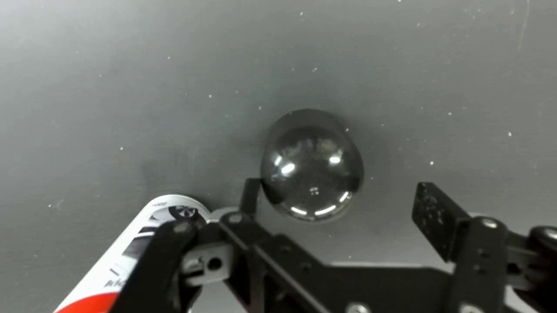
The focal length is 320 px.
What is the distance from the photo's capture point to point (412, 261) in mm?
223

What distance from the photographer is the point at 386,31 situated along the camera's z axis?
0.558 feet

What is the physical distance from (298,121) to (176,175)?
0.284 ft

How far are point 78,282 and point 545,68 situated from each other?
33.2 centimetres

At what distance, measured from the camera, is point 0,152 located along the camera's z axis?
0.199 meters

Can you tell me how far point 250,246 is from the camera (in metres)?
0.097

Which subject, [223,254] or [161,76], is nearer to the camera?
[223,254]

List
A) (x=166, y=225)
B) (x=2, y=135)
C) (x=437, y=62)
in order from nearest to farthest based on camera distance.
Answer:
(x=166, y=225) < (x=437, y=62) < (x=2, y=135)

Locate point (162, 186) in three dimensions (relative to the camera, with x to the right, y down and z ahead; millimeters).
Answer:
(-75, 18, 205)

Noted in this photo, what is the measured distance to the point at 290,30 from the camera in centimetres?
17.1

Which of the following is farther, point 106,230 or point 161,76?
point 106,230

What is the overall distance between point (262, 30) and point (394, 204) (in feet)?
0.440

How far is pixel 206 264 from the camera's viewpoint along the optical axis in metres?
0.113

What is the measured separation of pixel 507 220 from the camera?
0.209 metres

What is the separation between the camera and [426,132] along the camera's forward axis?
0.189 m

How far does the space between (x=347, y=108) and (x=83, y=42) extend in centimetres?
15.1

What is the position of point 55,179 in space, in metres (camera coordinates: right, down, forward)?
(-0.145, 0.014, 0.205)

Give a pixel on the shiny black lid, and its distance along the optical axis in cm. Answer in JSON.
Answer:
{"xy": [313, 169], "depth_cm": 14.5}
